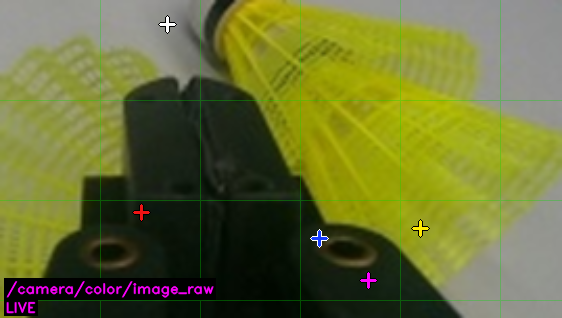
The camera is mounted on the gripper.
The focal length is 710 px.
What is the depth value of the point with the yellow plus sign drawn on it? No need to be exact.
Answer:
About 16 cm from the camera.
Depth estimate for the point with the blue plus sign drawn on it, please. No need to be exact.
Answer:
Looks like 8 cm.
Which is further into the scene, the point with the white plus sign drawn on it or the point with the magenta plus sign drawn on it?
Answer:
I think the point with the white plus sign drawn on it.
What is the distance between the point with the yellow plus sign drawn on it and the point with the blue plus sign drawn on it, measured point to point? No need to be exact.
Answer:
My estimate is 9 cm.
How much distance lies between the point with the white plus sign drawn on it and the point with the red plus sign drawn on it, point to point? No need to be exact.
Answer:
15 cm or so.
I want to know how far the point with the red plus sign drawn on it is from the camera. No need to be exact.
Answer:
Roughly 8 cm.
